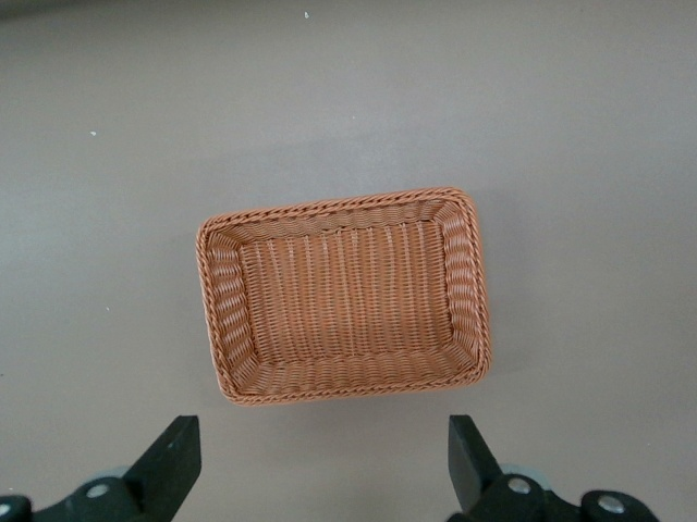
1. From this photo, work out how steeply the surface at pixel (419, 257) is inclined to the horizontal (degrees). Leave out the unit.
2
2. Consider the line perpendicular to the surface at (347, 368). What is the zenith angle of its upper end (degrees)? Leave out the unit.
67
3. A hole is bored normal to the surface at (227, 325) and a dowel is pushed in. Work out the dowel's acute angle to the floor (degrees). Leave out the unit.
21
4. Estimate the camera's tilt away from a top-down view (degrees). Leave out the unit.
5
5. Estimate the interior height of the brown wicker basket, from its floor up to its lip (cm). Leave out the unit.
6.1
